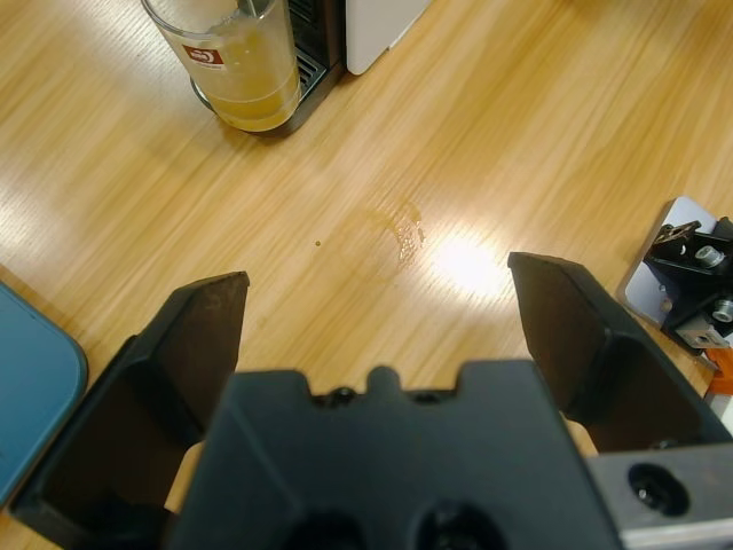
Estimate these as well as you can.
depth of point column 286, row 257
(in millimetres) It's about 259 millimetres away.
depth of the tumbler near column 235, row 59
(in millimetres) It's about 178 millimetres away.
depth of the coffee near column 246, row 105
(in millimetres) It's about 215 millimetres away.
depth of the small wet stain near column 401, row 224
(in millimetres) It's about 269 millimetres away.
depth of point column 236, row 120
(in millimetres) It's about 233 millimetres away.
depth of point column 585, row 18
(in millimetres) It's about 305 millimetres away.
